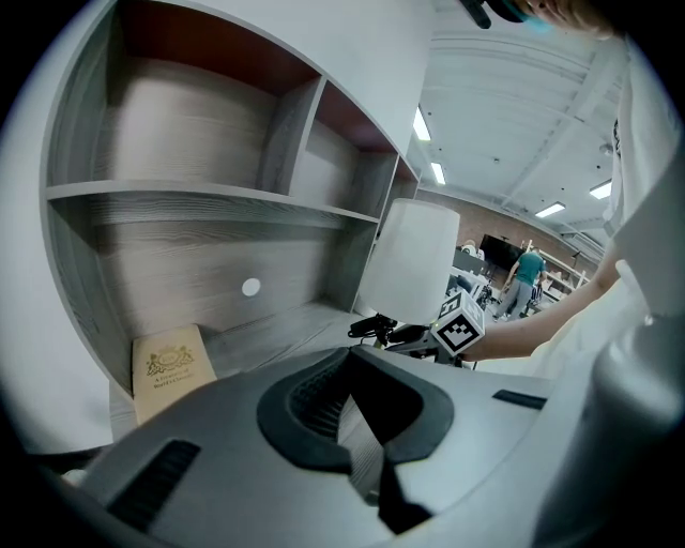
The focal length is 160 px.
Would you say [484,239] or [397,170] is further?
[484,239]

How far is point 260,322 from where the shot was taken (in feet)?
1.39

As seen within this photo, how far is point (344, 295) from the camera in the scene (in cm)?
59.4

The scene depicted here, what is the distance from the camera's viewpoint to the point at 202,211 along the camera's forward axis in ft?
0.74

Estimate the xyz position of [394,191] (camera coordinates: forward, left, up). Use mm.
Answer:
(673, -225, 367)

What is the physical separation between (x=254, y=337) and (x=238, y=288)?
135mm

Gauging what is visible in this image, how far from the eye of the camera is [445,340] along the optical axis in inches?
8.91

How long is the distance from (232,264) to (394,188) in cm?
69.2

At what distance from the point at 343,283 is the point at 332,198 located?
0.967ft

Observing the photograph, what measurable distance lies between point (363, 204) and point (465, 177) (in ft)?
15.80

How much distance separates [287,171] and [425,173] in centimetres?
520.7

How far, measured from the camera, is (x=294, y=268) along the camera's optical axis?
18.48 inches

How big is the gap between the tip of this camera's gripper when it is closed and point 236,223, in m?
0.33

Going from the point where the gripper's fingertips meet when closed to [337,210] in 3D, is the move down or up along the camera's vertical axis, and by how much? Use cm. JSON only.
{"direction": "up", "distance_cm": 18.0}

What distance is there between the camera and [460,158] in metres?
2.66

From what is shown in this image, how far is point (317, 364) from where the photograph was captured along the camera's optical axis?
0.08 metres

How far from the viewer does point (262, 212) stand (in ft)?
1.04

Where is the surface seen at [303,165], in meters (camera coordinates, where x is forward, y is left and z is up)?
(0.345, 0.101, 0.259)

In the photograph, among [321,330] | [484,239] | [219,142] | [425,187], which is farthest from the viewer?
[425,187]

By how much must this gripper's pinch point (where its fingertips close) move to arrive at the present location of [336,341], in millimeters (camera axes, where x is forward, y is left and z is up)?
(335, 32, -151)

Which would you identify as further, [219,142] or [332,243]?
[332,243]

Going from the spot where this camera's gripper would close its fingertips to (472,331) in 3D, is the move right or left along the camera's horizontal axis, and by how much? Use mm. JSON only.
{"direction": "right", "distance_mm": 188}

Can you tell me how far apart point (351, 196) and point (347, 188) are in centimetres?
3.0

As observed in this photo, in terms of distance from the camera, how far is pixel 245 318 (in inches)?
15.50

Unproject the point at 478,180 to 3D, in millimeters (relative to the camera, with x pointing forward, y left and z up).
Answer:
(3120, -3463, 2361)

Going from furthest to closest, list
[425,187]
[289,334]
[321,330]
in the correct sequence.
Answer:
[425,187], [321,330], [289,334]

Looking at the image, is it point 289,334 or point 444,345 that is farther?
point 289,334
